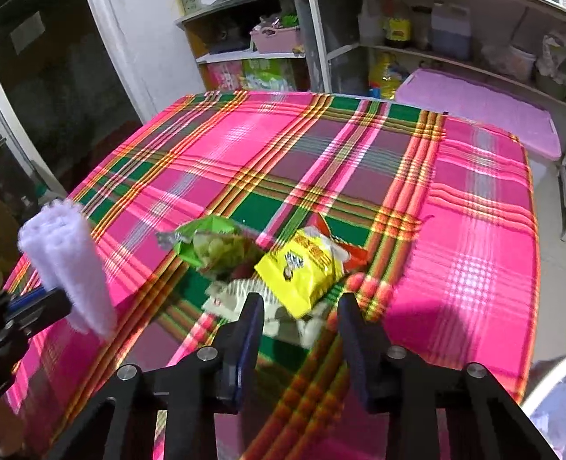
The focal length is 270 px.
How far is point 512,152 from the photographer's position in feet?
0.67

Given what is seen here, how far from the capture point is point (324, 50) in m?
0.78

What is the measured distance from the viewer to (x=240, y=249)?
16.7 cm

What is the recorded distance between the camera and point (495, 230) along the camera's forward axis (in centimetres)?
15.9

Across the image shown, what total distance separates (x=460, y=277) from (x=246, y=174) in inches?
8.20

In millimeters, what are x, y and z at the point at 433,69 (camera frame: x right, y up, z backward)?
(565, 622, -795)

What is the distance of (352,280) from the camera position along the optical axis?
0.17 metres

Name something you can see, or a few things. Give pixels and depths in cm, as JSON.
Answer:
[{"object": "pale flattened wrapper", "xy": [230, 300], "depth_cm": 17.7}, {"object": "yellow snack bag", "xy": [305, 266], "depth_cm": 15.1}, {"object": "green snack bag", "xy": [212, 246], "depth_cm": 14.6}]

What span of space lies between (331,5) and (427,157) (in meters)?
0.89

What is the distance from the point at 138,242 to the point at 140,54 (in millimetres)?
1229

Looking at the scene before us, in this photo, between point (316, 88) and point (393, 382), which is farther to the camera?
point (316, 88)

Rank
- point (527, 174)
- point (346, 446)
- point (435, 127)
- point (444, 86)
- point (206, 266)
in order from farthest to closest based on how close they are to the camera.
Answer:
point (444, 86) → point (435, 127) → point (527, 174) → point (206, 266) → point (346, 446)

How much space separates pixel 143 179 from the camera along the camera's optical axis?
313 mm

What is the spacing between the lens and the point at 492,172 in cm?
19.5

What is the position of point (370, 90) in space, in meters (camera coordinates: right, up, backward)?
(0.390, 0.639, -1.076)

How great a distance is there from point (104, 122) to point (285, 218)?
314.8 centimetres

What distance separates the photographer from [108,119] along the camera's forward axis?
2388 mm

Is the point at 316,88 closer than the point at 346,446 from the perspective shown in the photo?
No
